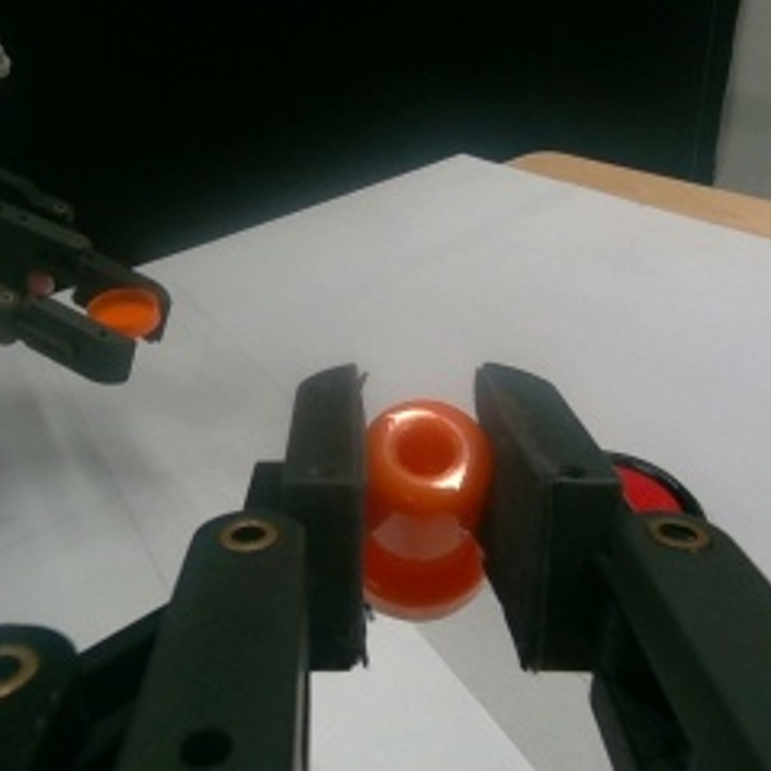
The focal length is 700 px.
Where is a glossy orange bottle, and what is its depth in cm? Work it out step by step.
Position in the image: (428, 451)
Edge pixels: (424, 618), (430, 400)
Apparent size = sqrt((430 - 424)^2 + (618 - 400)^2) = 218 px
Actual size ≈ 2.9 cm
Depth = focal length * actual size / apparent size = 700 * 2.9 / 218 = 9.3 cm
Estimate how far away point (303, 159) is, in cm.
91.3
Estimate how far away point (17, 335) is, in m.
0.249
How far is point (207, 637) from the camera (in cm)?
5.2
